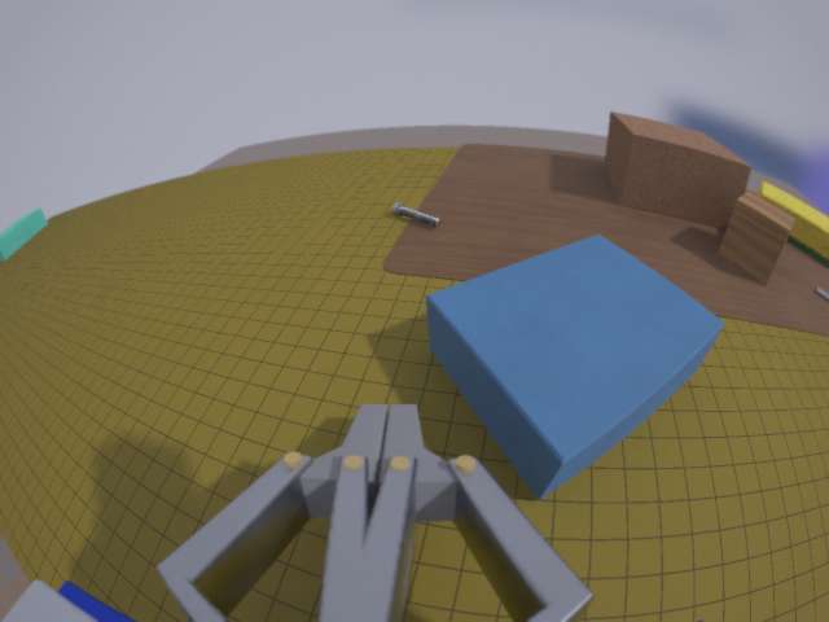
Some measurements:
- find the forward offset of the spot at pixel <354, 399> from the fingertips along the approach axis
Options: 3.5 cm | 2.2 cm
- 2.2 cm
- On which side, left or right, of the fingers is the cube seen at <755, 236>?
Options: left | right
- right
- How far are the fingers' ends from the sponge seen at <799, 227>?
Options: 11.2 cm | 21.2 cm | 39.9 cm
- 39.9 cm
- How far is the bolt displaced sideways from the gripper fingers in centimetres?
- Right 0.6 cm.
- How much approach distance remains between the fingertips and the cube seen at <755, 236>?
Options: 6.5 cm | 3.3 cm
- 6.5 cm
- What's the left-right separation from the fingertips to the box seen at <672, 170>?
Options: right 21.0 cm | left 21.0 cm
- right 21.0 cm
- What's the vertical misalignment between the gripper heading and the box seen at <672, 170>, seen in the wrist cam?
Options: up 11.9 cm | down 11.9 cm
- up 11.9 cm
